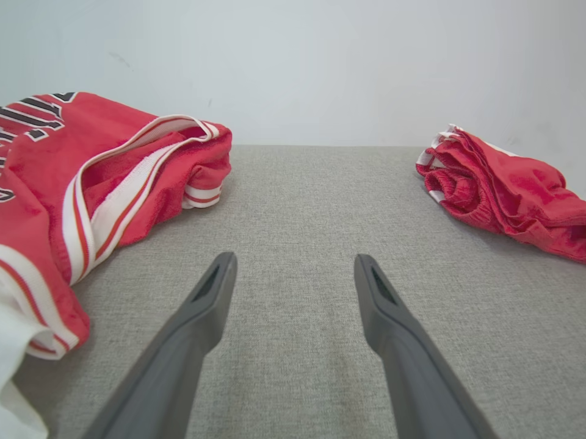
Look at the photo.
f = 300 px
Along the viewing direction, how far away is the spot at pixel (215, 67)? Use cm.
Depth: 58.9 centimetres.
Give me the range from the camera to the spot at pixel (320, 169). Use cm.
It's 33.9 centimetres away.
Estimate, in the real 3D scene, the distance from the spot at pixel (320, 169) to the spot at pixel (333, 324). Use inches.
Estimated: 8.0 inches.
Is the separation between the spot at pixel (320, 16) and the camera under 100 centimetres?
yes
